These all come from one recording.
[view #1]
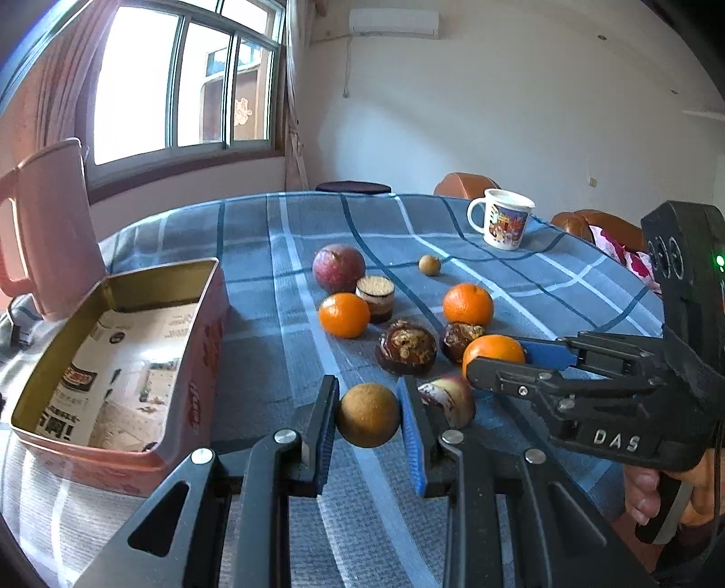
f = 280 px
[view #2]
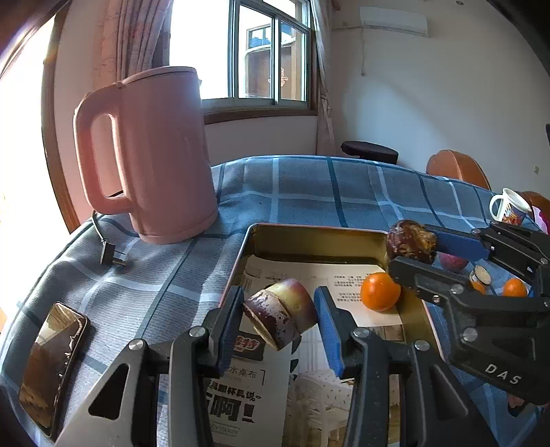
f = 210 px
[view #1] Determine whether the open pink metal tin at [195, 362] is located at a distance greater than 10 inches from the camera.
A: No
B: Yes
A

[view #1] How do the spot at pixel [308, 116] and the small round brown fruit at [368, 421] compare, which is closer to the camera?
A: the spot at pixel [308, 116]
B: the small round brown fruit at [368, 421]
B

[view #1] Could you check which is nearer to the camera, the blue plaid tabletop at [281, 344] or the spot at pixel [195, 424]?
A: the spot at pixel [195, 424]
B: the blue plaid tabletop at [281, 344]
A

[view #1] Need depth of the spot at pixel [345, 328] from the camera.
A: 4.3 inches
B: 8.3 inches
B

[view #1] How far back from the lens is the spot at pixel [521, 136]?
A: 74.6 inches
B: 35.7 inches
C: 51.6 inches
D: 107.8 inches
A

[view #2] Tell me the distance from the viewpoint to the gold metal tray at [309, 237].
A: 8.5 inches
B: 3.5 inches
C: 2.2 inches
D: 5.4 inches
A

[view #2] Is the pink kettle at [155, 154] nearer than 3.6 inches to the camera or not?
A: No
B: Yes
A

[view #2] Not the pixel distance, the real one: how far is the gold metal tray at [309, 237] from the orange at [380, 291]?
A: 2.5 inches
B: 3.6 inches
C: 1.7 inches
B

